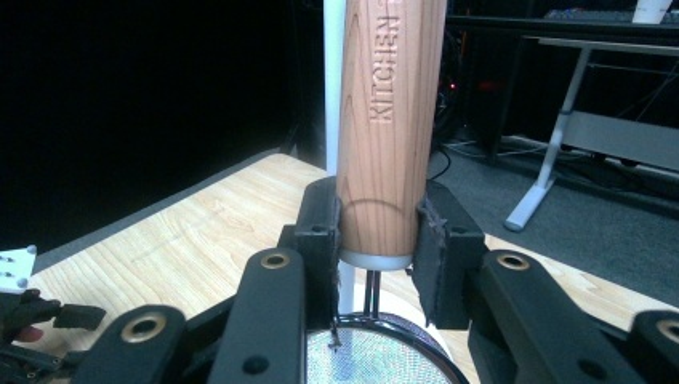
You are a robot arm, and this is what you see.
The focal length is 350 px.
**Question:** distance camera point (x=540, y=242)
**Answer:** Seen from the camera, point (x=540, y=242) lies at a depth of 126 cm.

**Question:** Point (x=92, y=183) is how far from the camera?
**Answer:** From the viewpoint of this photo, point (x=92, y=183) is 122 cm away.

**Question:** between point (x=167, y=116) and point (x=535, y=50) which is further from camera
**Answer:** Between point (x=167, y=116) and point (x=535, y=50), the object deeper in the scene is point (x=535, y=50).

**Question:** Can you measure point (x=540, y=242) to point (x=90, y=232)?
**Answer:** A straight line from point (x=540, y=242) to point (x=90, y=232) would be 165 cm long.

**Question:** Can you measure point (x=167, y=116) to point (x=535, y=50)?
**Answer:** As the crow flies, point (x=167, y=116) to point (x=535, y=50) is 171 cm.

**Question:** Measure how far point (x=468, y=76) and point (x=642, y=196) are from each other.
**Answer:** The distance of point (x=468, y=76) from point (x=642, y=196) is about 95 cm.

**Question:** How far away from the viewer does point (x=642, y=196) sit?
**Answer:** Judging by eye, point (x=642, y=196) is 143 cm from the camera.

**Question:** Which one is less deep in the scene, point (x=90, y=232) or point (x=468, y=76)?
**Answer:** Looking at point (x=90, y=232) and point (x=468, y=76), the camera sits closer to point (x=90, y=232).

